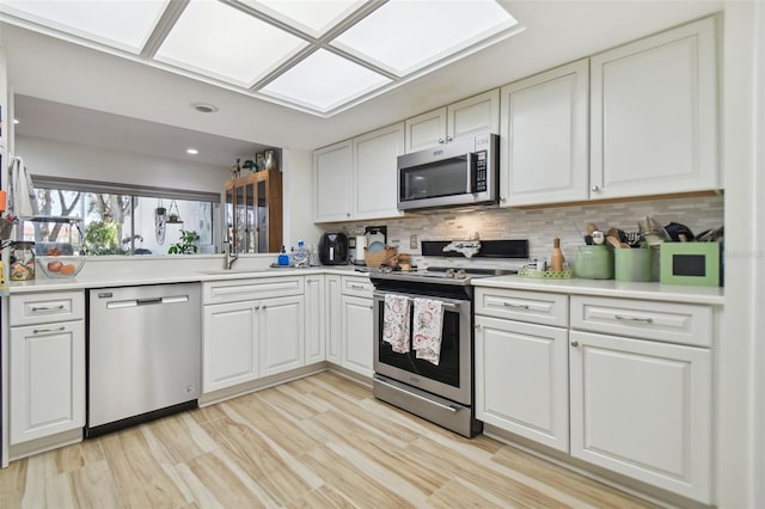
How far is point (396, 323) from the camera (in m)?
2.449
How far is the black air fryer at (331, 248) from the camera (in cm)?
381.8
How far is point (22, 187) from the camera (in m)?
2.070
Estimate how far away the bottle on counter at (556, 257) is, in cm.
222.7
